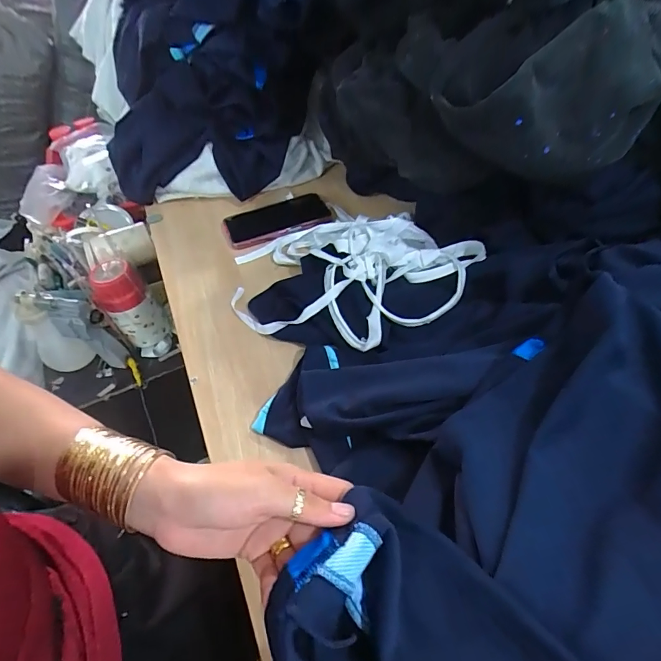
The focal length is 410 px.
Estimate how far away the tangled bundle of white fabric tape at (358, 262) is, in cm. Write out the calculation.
Edge pixels: (236, 260), (465, 286)
Real size ≈ 30.0 cm
Size in the image = √((465 - 236)² + (286 - 260)²) = 230 px
Distance from the camera = focal length · real size / size in the image = 410 · 30.0 / 230 = 53.5 cm
